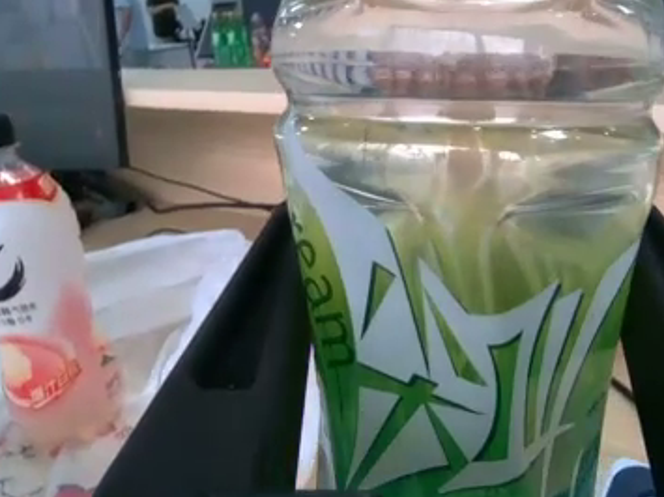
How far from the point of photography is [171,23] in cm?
344.7

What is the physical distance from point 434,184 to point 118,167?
0.606 meters

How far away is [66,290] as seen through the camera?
376 millimetres

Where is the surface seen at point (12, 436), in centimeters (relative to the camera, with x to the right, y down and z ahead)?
(-20.0, 11.9, 42.2)

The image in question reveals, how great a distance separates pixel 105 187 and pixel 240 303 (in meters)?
0.790

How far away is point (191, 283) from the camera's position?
0.439 metres

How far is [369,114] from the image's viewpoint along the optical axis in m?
0.084

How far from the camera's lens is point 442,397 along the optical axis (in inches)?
3.59

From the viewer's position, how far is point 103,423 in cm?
40.7

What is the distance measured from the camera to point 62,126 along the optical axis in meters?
0.649

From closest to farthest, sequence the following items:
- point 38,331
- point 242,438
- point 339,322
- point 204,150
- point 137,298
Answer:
point 242,438
point 339,322
point 38,331
point 137,298
point 204,150

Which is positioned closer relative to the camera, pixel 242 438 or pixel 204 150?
pixel 242 438

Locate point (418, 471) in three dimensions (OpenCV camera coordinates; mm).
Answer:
(14, 36, 98)

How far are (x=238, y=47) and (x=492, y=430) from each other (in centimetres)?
219.5

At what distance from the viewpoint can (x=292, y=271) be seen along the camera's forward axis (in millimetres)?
103

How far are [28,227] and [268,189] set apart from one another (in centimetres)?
36.5

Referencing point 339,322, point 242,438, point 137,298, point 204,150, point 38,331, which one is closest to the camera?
point 242,438

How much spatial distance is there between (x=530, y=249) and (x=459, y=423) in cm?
3.0

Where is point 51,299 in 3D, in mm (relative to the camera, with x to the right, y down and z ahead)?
(-156, 29, 370)

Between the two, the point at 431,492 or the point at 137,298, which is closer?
the point at 431,492

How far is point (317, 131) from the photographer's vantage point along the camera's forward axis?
0.088 meters

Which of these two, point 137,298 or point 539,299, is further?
point 137,298

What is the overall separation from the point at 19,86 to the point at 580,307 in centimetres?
69.1
